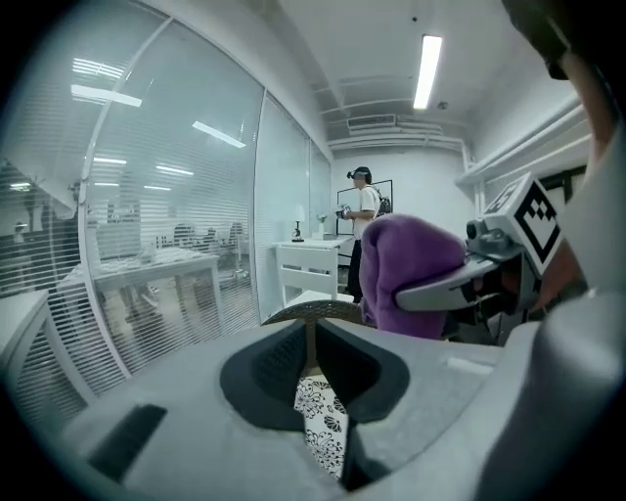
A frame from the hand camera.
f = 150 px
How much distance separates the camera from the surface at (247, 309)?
1226 mm

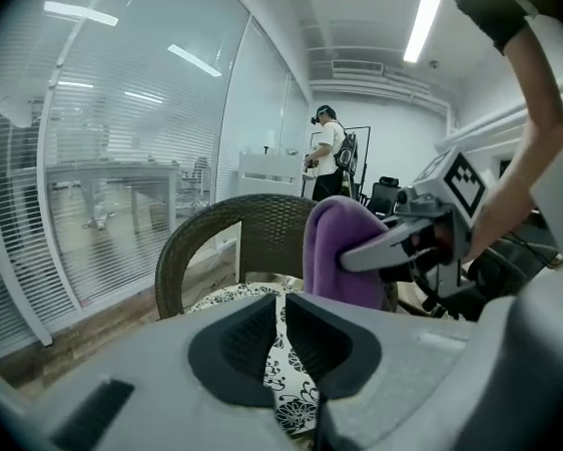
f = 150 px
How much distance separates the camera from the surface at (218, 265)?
1186 mm

